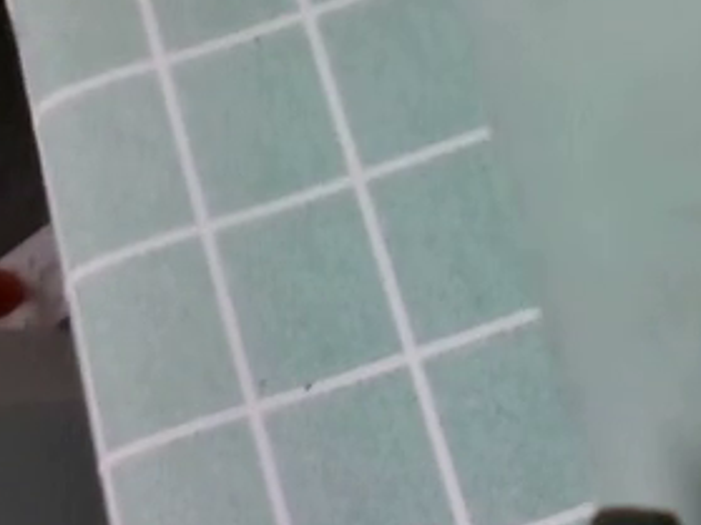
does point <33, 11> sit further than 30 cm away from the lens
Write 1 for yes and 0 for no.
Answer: 1
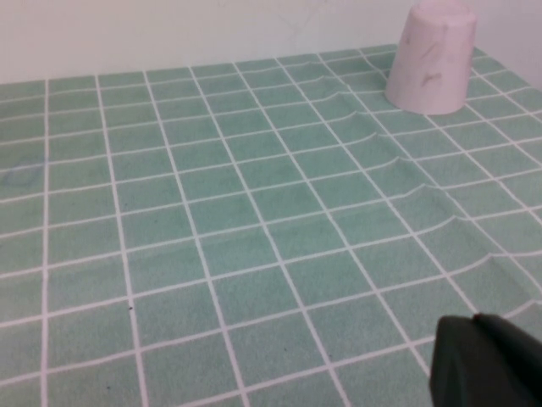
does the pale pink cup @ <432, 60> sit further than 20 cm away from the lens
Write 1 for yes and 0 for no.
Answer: 1
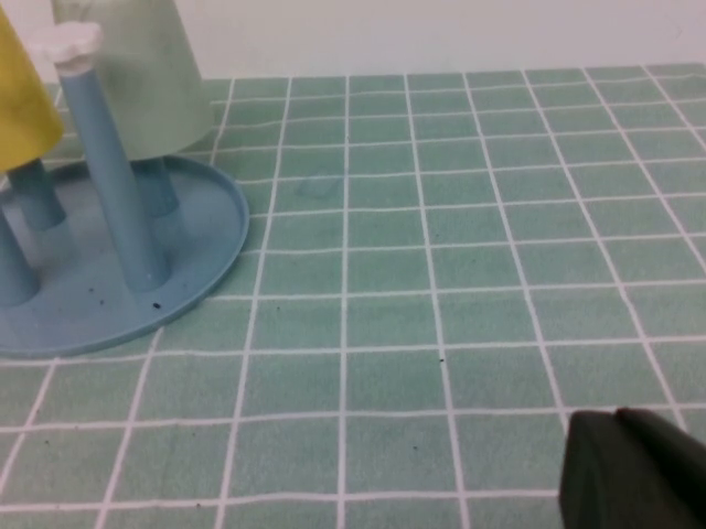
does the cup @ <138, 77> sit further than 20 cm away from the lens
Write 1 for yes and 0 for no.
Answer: 1
